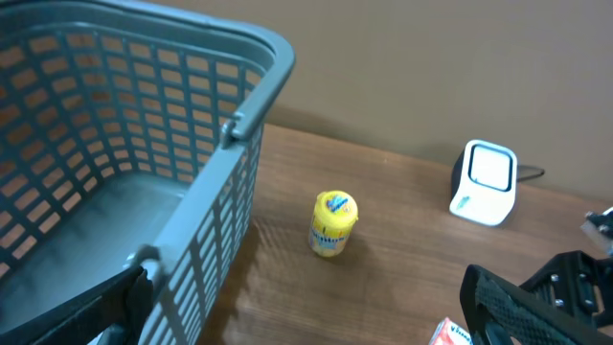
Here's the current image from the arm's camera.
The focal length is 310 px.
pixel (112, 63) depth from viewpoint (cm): 37.1
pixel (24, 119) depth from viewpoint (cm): 33.0
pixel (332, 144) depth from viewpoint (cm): 64.0
